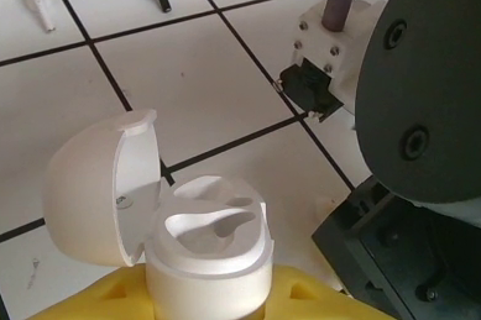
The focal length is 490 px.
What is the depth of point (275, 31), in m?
0.357
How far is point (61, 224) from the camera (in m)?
0.088
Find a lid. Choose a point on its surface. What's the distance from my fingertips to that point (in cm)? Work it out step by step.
Where the fingertips would meet: at (201, 298), depth ≈ 9.4 cm
Lid: at (102, 190), depth ≈ 8.5 cm
Ahead = object depth - fingertip depth = 8.5 - 9.4 = -0.9 cm
Right of the fingertips ≈ -1.7 cm
Down from the fingertips ≈ -2.2 cm
Straight-line distance = sqrt(ahead^2 + right^2 + down^2) = sqrt((-0.9)^2 + (-1.7)^2 + (-2.2)^2) = 2.9 cm
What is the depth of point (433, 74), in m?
0.085
